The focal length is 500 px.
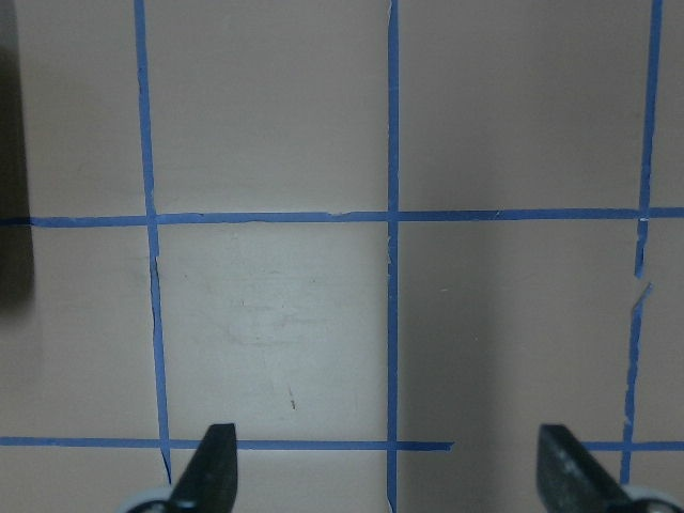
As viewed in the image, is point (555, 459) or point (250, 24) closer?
point (555, 459)

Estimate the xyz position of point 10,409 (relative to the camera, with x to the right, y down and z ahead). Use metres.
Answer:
(-0.358, 0.162, 0.527)

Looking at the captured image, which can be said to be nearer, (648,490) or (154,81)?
(154,81)

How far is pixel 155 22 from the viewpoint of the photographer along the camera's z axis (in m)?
0.47

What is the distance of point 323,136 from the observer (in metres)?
0.48

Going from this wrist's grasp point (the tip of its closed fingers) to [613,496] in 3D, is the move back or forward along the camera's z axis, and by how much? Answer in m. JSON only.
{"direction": "back", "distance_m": 0.051}

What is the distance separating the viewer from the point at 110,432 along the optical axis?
1.727ft

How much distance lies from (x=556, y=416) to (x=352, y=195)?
307mm

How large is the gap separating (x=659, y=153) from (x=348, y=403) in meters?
0.39

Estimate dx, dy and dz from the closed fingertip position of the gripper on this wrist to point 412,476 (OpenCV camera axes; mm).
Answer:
(58, 171, 360)

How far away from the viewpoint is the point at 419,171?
0.48m

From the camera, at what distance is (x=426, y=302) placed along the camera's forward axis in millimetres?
496

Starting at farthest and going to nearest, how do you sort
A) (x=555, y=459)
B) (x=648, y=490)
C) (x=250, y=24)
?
(x=648, y=490)
(x=250, y=24)
(x=555, y=459)

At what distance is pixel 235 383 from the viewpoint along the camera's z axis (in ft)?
1.69

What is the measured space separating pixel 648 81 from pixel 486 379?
0.32 meters

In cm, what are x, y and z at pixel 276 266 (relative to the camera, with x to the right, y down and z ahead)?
(-6.9, 0.8, 49.7)

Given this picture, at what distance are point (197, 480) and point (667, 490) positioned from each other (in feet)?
1.89

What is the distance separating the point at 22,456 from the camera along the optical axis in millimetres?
534

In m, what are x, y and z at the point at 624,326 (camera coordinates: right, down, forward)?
(0.278, 0.068, 0.492)

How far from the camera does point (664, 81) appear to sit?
0.46m

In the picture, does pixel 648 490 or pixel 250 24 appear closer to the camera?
pixel 250 24

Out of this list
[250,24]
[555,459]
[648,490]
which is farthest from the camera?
[648,490]

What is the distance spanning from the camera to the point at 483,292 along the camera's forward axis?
1.617ft

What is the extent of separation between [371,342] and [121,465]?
301mm

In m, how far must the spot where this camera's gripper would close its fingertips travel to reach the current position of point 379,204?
0.34

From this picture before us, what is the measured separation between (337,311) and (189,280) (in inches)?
6.01

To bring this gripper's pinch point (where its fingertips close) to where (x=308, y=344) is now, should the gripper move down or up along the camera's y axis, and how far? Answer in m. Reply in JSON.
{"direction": "down", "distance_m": 0.031}
